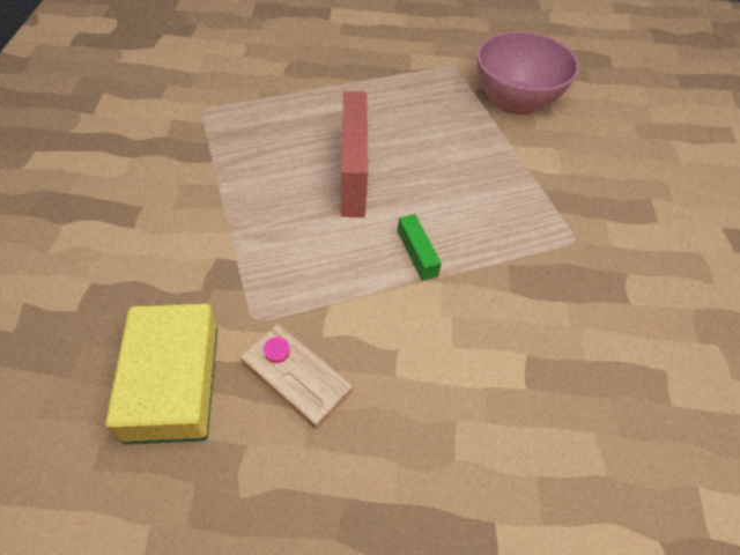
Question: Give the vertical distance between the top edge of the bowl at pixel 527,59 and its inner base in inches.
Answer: 2 in

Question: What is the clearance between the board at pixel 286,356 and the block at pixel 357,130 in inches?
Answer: 5 in

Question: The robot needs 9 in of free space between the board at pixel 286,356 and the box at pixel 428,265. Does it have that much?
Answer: no

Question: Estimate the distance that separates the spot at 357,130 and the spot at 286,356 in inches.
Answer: 9 in

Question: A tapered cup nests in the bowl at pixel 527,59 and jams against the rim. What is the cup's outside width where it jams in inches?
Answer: 4 in

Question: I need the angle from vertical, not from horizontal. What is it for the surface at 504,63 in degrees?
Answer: 31 deg

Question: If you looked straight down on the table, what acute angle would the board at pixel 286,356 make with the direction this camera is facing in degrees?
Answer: 54 deg

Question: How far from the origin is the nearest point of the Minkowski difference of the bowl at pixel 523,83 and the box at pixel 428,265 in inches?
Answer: 7 in

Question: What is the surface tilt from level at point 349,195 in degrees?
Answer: 90 deg

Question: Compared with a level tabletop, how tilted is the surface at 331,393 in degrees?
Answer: 0 deg

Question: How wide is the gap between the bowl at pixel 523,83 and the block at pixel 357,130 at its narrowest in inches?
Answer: 5 in

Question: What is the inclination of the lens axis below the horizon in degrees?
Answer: 54 deg

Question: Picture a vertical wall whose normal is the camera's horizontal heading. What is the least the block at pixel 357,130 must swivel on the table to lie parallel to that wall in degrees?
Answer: 89 deg

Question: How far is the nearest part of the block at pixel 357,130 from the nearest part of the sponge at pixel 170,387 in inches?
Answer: 6 in

